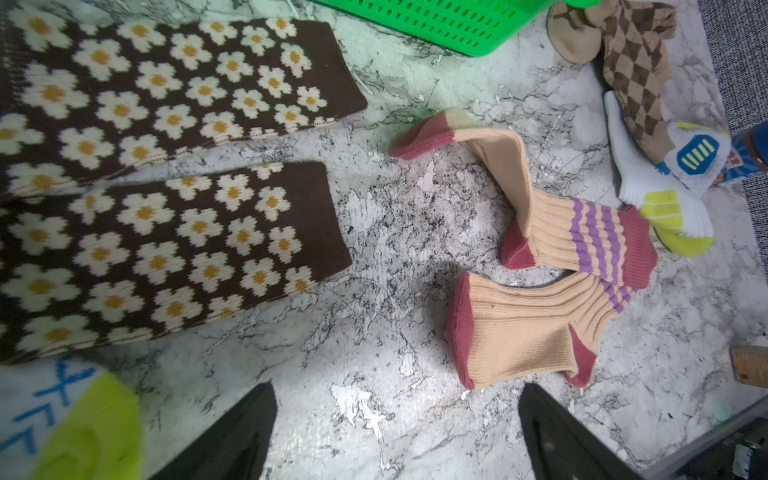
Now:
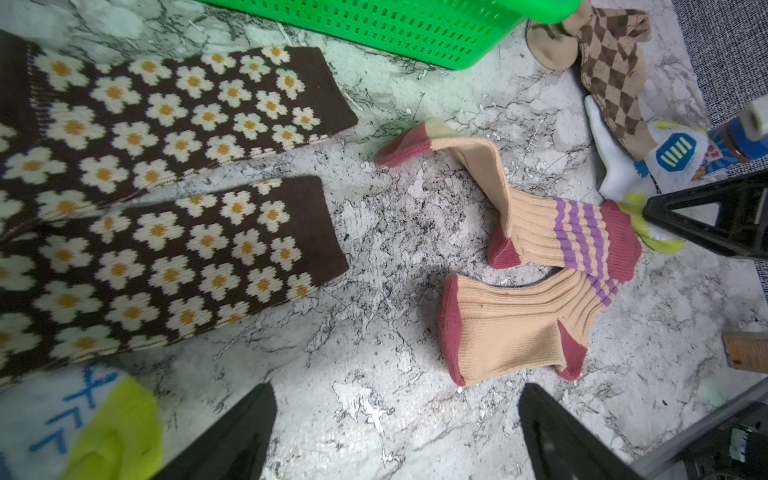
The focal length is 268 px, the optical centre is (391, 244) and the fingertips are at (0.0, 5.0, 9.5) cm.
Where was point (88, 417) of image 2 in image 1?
[61, 414]
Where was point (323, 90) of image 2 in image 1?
[331, 69]
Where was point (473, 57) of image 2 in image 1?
[492, 43]
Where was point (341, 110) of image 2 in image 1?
[350, 92]
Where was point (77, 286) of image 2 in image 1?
[53, 270]
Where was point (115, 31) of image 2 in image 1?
out of view
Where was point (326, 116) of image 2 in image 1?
[333, 97]
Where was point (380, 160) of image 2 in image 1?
[397, 150]
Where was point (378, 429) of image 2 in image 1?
[377, 435]
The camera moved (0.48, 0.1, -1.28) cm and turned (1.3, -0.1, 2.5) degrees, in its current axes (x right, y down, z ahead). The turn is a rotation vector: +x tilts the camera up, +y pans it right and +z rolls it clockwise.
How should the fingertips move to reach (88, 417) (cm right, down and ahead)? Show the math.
In image 1: (61, 414)
Lens distortion: small
Without the rotation = (61, 414) rotated by (-1.3, 0.1, -2.5) degrees = (65, 437)
Shift in x = 65 - 88 = -23 px
Pixels from centre = 65 - 391 = -326 px
Depth = (focal length · move right - pixels from centre · move ahead) / shift = (268 · 0.48 - (-326) · (-1.28)) / (-23) = (128.64 - 417.28) / (-23) = -288.64 / (-23) = 12.5 cm
Right of the camera ≈ -14.2 cm
Down from the camera ≈ 7.5 cm
Offset = (right, down, depth) - fingertips = (-14.2, 7.5, 12.5) - (0.0, 5.0, 9.5) = (-14.2, 2.5, 3.0) cm
If I closed now, would that point be between the fingertips? no
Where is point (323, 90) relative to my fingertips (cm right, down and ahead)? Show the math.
In image 1: (331, 69)
Lens distortion: small, but non-square pixels can throw off triangulation
Depth ≈ 20.2 cm
Right of the camera ≈ -5.2 cm
Down from the camera ≈ -10.9 cm
Offset = (right, down, depth) - fingertips = (-5.2, -10.9, 20.2) - (0.0, 5.0, 9.5) = (-5.2, -15.9, 10.7) cm
If I closed now, would that point be between the fingertips? no
